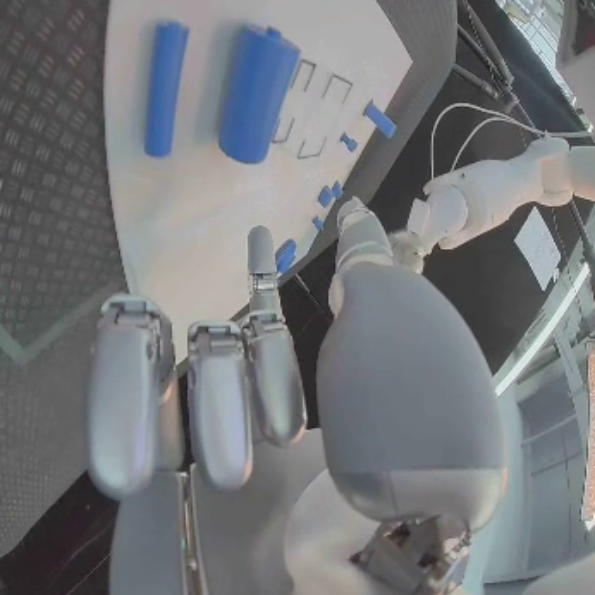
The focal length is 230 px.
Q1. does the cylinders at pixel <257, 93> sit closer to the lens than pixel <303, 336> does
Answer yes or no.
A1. yes

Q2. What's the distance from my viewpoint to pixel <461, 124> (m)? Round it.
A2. ~0.56 meters

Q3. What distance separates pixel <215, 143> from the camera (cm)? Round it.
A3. ~13 centimeters

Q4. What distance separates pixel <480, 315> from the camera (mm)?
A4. ~882 millimeters

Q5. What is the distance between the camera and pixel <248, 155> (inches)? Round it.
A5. ~5 inches

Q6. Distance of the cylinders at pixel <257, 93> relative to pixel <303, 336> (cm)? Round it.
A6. ~105 centimeters

